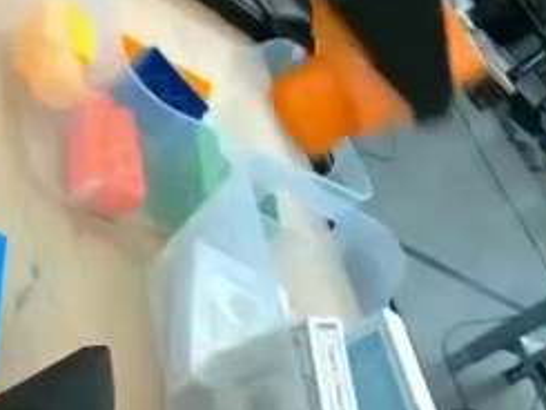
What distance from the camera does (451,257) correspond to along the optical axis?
359.9cm

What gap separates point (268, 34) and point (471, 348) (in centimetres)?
242.0

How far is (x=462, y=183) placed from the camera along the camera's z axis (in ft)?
15.022

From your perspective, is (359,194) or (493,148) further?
(493,148)

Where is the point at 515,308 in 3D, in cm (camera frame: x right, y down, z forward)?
(132.7, 56.7, 387.3)

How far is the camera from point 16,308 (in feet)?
0.972

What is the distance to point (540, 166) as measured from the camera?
512.2 cm

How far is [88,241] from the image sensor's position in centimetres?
35.3

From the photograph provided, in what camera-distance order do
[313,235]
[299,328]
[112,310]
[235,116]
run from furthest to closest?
[235,116] > [313,235] > [112,310] > [299,328]

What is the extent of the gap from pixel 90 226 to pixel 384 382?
168 millimetres

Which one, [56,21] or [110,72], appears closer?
[110,72]

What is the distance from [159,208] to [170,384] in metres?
0.094

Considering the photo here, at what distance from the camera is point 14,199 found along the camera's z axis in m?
0.333

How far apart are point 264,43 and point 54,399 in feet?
2.062

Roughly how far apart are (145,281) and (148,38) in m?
0.231

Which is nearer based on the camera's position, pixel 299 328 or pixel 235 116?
pixel 299 328

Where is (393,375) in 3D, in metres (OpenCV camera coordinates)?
(0.061, 0.087, 0.362)

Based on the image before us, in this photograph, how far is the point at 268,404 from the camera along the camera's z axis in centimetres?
28.4

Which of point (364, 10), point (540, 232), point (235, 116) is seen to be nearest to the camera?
point (364, 10)

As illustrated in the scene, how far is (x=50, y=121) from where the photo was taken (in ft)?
1.207

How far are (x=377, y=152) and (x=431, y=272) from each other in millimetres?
739

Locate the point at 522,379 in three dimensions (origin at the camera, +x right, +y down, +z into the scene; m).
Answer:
(1.156, 0.810, 3.256)

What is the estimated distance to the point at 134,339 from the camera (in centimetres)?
33.6
